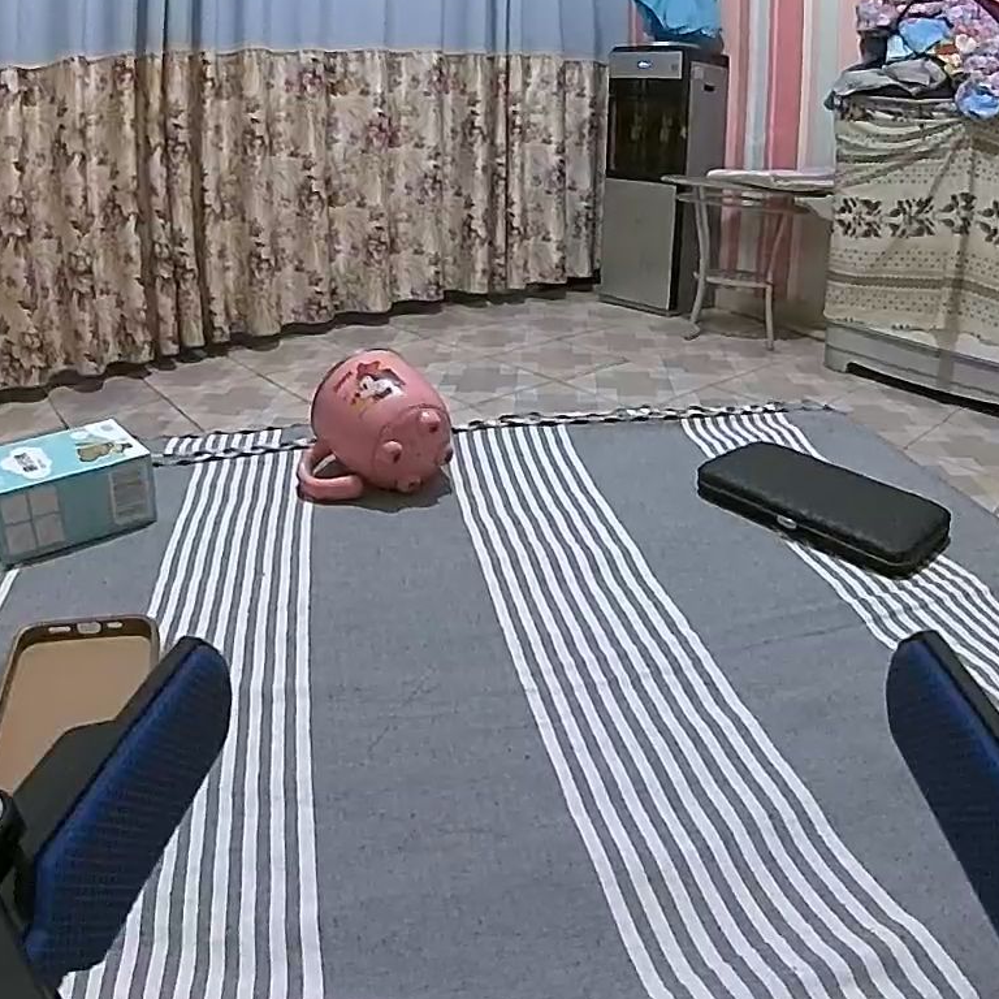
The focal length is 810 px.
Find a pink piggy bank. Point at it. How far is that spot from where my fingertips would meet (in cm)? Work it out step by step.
Where the fingertips would meet: pixel (551, 628), depth: about 13.1 cm
Pink piggy bank: pixel (384, 428), depth: about 47.7 cm
Ahead = object depth - fingertip depth = 47.7 - 13.1 = 34.6 cm
Right of the fingertips: about -10.1 cm
Down from the fingertips: about -2.9 cm
Total distance = sqrt(ahead^2 + right^2 + down^2) = sqrt(34.6^2 + (-10.1)^2 + (-2.9)^2) = 36.2 cm
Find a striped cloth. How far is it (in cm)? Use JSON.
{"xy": [565, 933], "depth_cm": 21.0}
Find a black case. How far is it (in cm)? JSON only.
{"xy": [839, 510], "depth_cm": 45.3}
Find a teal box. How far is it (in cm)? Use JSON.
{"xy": [51, 492], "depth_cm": 39.6}
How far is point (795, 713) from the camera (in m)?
0.31
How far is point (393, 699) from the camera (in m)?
0.32
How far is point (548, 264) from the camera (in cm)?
322.5
